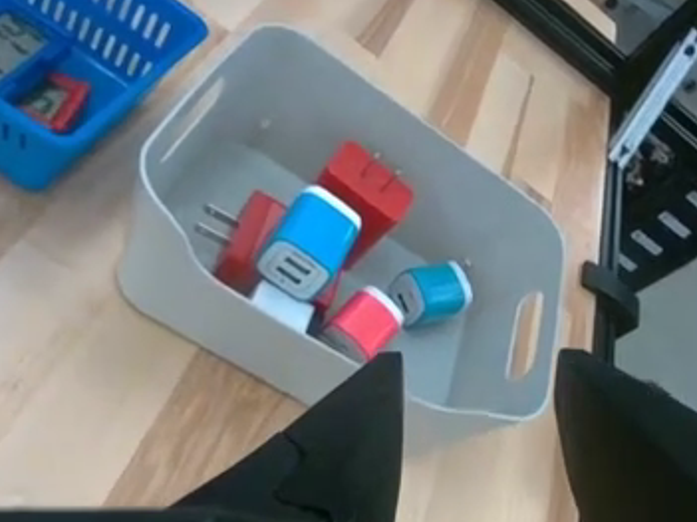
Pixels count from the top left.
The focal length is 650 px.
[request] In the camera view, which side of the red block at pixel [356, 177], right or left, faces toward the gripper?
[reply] Right
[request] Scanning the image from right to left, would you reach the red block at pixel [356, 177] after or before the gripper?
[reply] After
